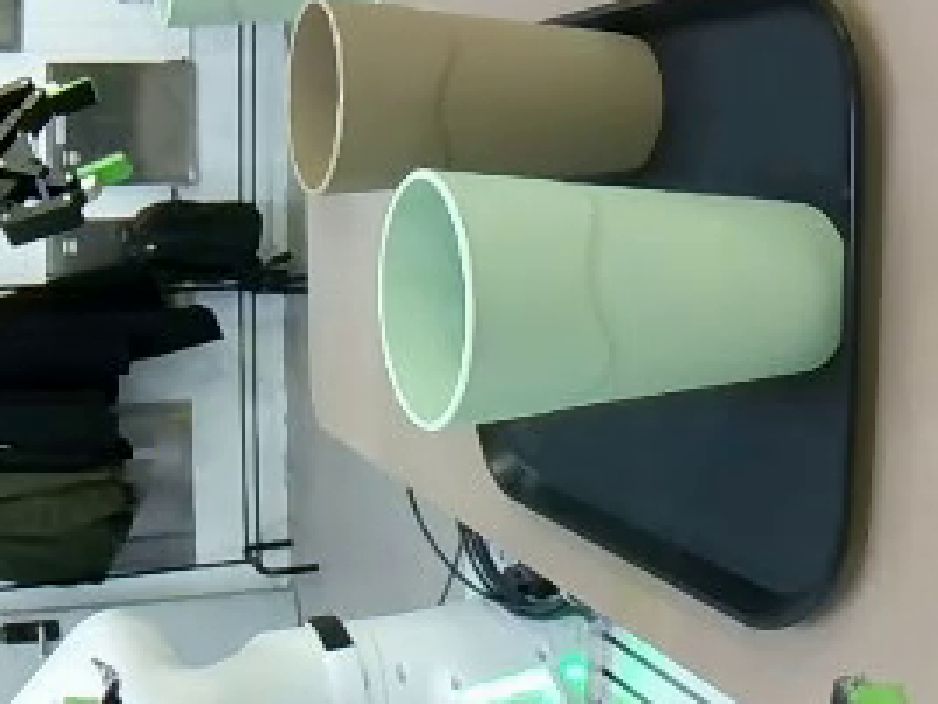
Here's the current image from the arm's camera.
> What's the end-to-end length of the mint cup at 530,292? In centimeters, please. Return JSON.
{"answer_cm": 16.9}
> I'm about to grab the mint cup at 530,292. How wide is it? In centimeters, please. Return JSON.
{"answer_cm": 7.2}
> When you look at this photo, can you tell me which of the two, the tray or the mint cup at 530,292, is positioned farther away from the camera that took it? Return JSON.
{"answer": "tray"}
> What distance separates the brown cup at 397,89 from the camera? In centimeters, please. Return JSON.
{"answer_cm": 50.7}
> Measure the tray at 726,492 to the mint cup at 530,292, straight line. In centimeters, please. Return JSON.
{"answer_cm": 19.2}
